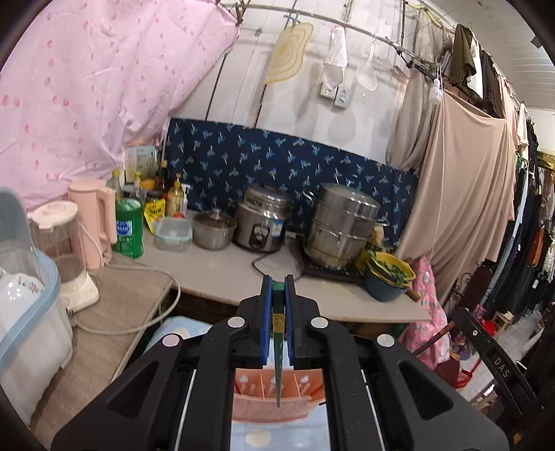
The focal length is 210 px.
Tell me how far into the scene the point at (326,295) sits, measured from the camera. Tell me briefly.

Approximately 75.9cm.

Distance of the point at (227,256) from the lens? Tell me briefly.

Roughly 82.6cm from the viewpoint.

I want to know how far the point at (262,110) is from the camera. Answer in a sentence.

The point at (262,110) sits about 105.0cm away.

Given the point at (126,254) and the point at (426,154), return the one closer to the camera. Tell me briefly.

The point at (126,254), it seems.

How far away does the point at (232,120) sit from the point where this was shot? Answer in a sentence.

The point at (232,120) sits about 106.0cm away.

